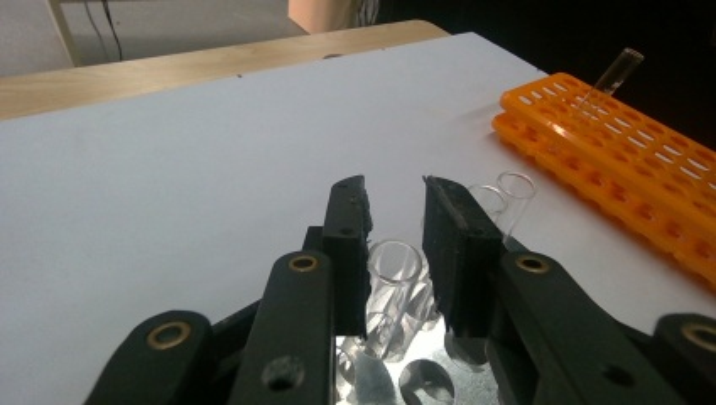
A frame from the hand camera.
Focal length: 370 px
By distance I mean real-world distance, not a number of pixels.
How far would I have to move to get from the spot at (436, 152) to the spot at (54, 378) in a straight line? Round it.
Answer:
30 cm
Is the separation between the spot at (593, 277) and the camera under 60 cm? Reply YES or NO.
Answer:
YES
What is the depth value of the spot at (54, 378)? Round it.
Answer:
16 cm
How much farther than the spot at (120, 328) is the spot at (693, 184) from the camera? Round it.
Answer:
10 cm
Tell me the distance from the viewpoint to the spot at (68, 208). Round it.
Answer:
23 cm
Compute the depth of the spot at (59, 336) in camera coordinates. Round it.
Answer:
18 cm
how far between the spot at (593, 277) and the spot at (59, 336)
Round it.
Answer:
33 cm
